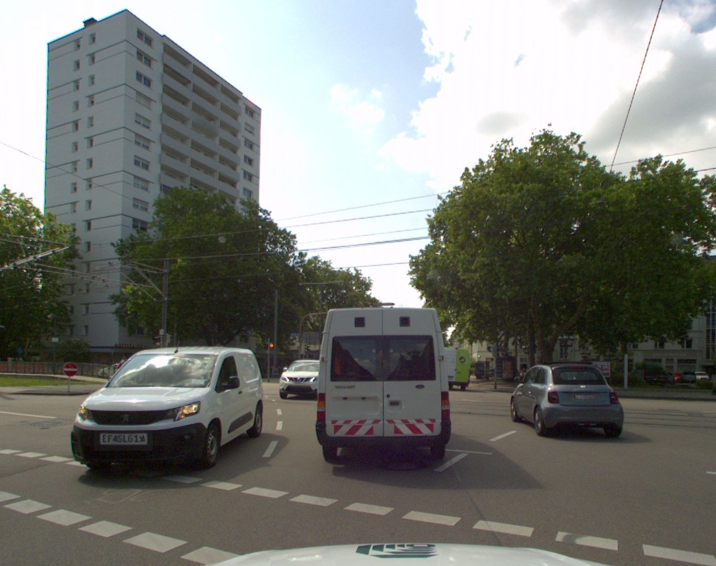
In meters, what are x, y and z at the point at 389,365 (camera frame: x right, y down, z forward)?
(0.64, 1.60, 9.31)

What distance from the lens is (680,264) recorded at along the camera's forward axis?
2964 centimetres

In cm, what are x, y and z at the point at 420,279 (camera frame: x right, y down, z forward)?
(481, -14, 3677)

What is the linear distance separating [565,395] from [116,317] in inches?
2530

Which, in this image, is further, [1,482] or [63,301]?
[63,301]

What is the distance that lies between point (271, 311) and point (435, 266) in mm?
22472

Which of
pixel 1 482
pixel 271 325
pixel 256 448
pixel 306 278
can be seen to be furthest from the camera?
pixel 306 278

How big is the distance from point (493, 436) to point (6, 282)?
6282 centimetres

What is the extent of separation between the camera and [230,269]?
181ft

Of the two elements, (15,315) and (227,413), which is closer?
(227,413)

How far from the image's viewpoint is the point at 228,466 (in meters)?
6.94

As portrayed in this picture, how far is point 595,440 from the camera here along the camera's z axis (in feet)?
28.7

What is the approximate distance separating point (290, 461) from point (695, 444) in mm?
7345

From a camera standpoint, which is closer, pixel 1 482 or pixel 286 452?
pixel 1 482

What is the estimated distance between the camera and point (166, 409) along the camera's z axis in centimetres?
672

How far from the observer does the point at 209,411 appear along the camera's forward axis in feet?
23.0

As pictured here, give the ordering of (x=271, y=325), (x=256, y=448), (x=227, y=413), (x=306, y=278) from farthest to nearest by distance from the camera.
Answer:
(x=306, y=278) → (x=271, y=325) → (x=256, y=448) → (x=227, y=413)

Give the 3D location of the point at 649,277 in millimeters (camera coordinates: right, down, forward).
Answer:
(22948, -437, 37009)

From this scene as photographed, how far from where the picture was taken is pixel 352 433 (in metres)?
6.66

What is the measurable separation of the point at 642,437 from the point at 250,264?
4687cm

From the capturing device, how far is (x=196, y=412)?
273 inches

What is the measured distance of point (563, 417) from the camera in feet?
28.8

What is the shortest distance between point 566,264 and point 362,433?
27.6 meters
